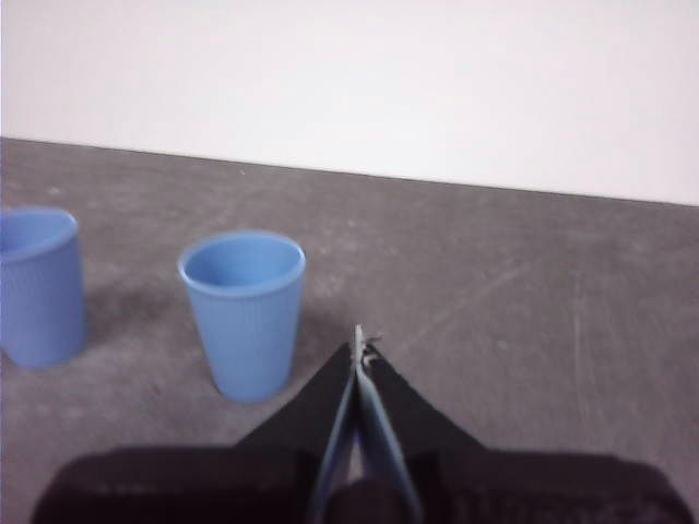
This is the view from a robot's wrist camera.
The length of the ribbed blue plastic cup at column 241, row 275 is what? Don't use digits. five inches
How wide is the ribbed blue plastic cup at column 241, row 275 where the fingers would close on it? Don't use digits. three inches
